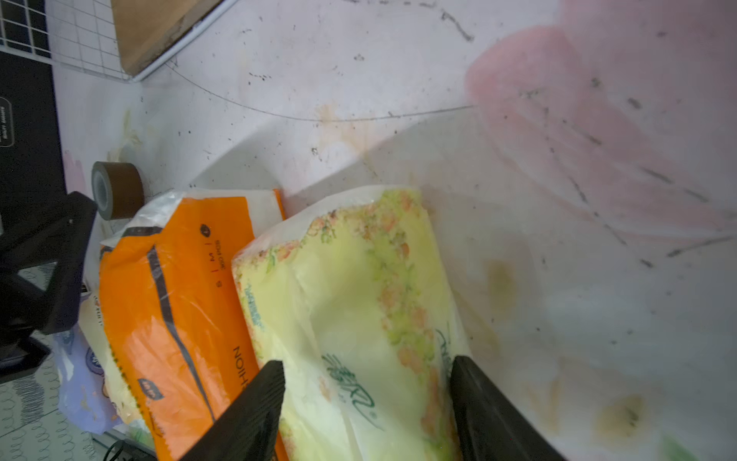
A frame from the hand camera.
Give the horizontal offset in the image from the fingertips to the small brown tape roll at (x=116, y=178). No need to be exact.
Laterally, the small brown tape roll at (x=116, y=178) lies away from the gripper tips by 10 inches to the left.
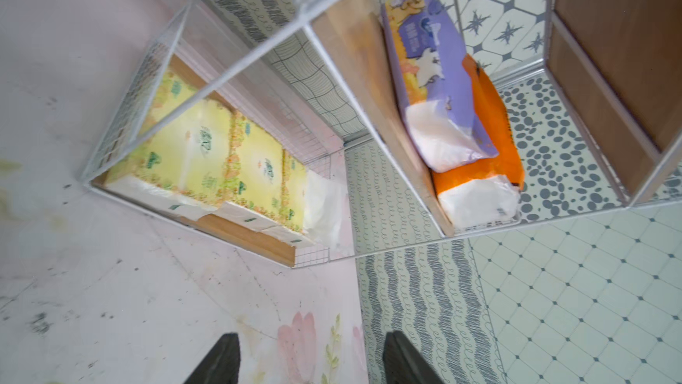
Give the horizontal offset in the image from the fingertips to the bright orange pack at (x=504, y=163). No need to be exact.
Laterally, the bright orange pack at (x=504, y=163) lies away from the gripper tips by 7 inches to the right.
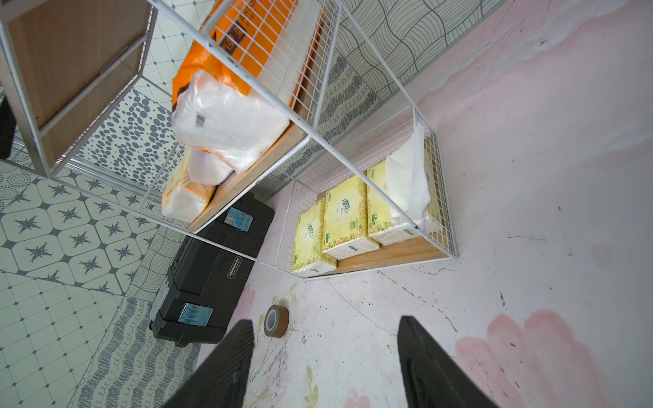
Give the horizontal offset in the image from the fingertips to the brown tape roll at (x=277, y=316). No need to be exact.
Laterally, the brown tape roll at (x=277, y=316) lies away from the gripper tips by 4 inches to the left.
